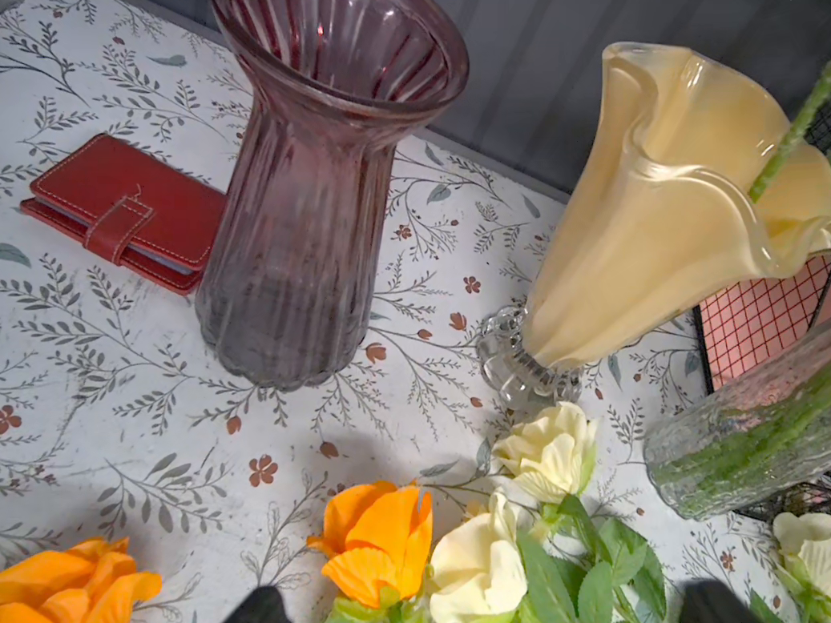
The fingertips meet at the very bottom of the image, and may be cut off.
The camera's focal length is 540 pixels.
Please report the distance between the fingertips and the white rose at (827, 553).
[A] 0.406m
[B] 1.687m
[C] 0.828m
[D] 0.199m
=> [A] 0.406m
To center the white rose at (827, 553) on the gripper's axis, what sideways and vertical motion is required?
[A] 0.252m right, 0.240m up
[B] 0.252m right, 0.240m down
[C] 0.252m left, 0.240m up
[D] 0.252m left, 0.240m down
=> [B] 0.252m right, 0.240m down
